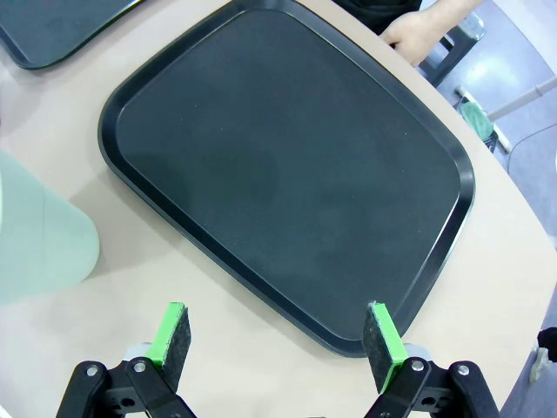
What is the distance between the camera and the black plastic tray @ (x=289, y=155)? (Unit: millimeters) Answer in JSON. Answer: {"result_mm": 277}
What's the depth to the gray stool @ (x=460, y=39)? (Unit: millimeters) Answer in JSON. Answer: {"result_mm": 1091}
